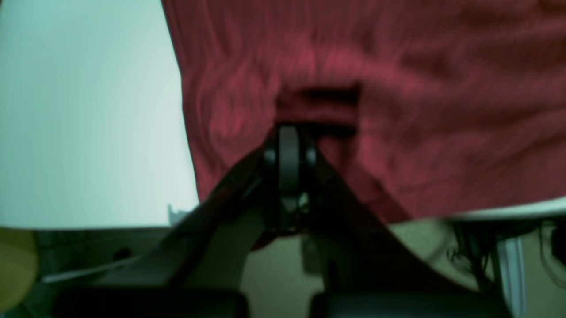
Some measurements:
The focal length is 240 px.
Say the depth of point (185, 74).
approx. 14.8 cm

Report the depth value at point (367, 102).
approx. 13.0 cm

Find the distance between point (179, 63) and the camera.
approx. 14.9 cm

Depth ordering question: point (82, 183) in front of point (118, 46) relative to the camera?
no

How far off is point (172, 100) from whoever took this picture?
approx. 15.5 cm

i need the depth for point (152, 58)
approx. 15.8 cm

